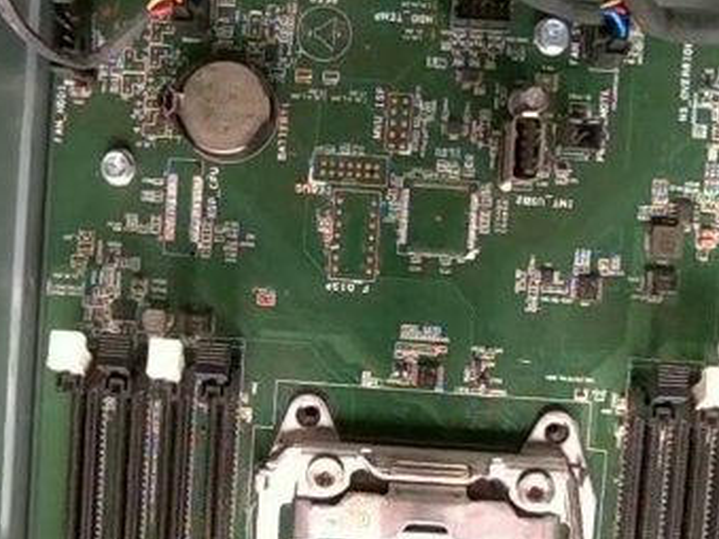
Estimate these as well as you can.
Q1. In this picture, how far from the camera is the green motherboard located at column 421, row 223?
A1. Approximately 19 centimeters.

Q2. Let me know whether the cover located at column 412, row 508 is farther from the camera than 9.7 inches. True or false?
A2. false

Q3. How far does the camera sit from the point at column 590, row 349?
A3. I'd estimate 19 centimeters.

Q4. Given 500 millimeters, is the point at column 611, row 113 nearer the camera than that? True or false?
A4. true

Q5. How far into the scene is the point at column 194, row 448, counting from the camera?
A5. 19 centimeters or so.

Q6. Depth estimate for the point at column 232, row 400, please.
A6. 19 centimeters or so.

